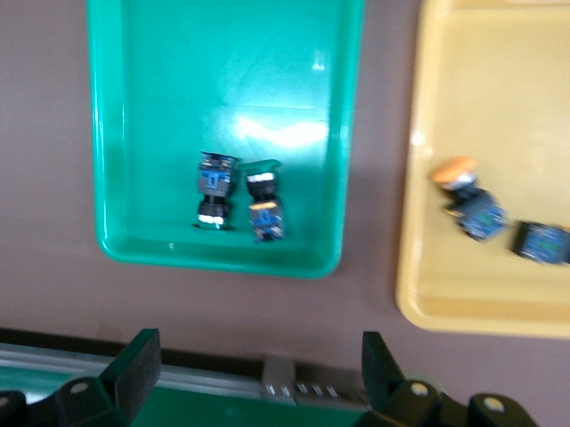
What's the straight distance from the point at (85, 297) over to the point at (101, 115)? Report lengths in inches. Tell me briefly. A string stretched from the point at (85, 297) to the point at (101, 115) would measure 8.2 inches.
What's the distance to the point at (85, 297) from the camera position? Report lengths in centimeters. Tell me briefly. The z-distance from the camera to the point at (85, 297) is 39.7 centimeters.
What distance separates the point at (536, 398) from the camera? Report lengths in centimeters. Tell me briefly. Looking through the camera, the point at (536, 398) is about 38.4 centimeters away.
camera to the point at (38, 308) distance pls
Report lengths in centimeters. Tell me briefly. The depth of the point at (38, 308) is 40.3 centimeters.
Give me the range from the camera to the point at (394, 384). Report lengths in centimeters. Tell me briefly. The z-distance from the camera to the point at (394, 384) is 11.2 centimeters.
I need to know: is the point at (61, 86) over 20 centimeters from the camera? Yes
